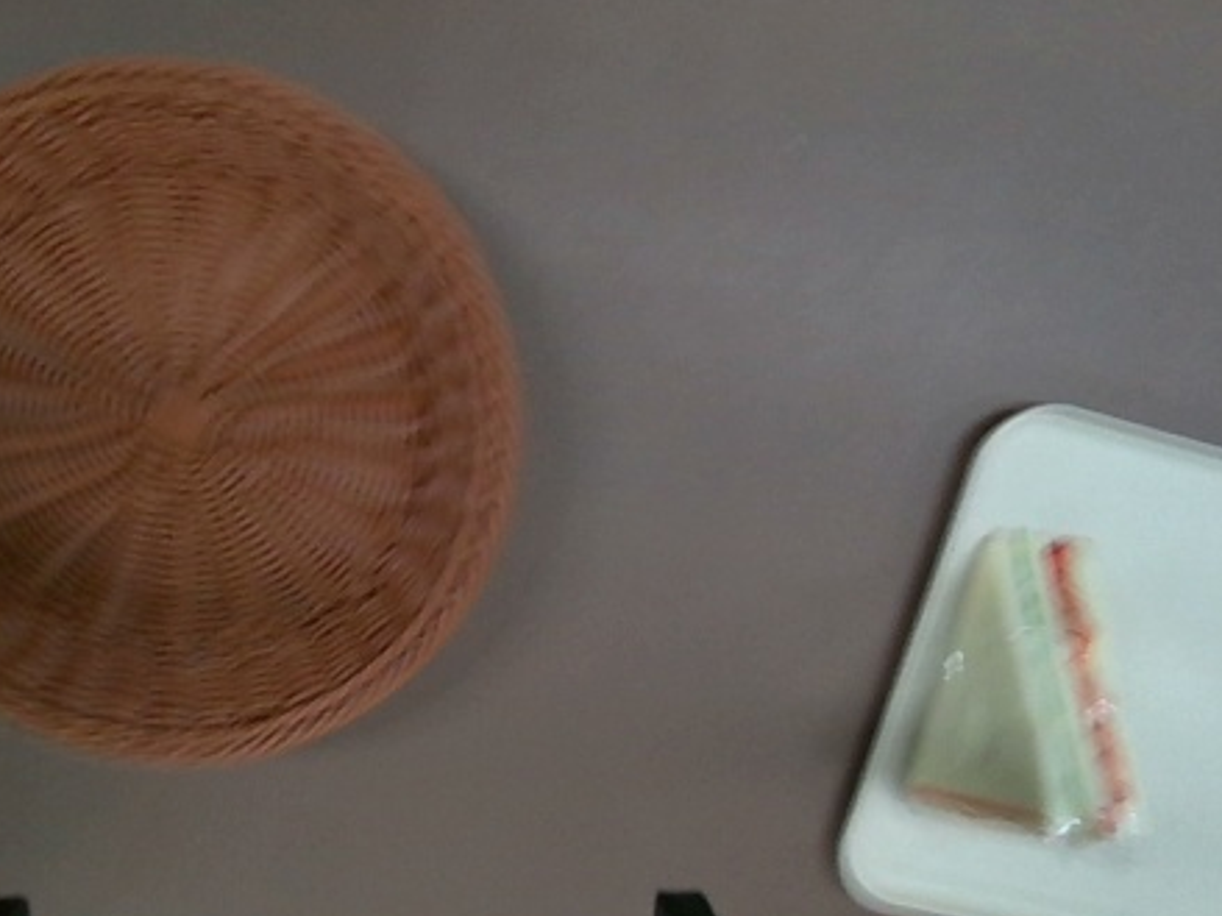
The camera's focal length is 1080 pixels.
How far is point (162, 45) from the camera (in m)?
0.468
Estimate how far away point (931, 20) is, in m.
0.481
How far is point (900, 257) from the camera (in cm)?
50.0
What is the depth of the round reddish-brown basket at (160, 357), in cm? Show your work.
Actual size: about 28.7 cm
Edge pixels: (160, 62), (160, 758)
Apparent size = 758 - 62 = 696 px
Depth = focal length * actual size / apparent size = 1080 * 28.7 / 696 = 44.5 cm
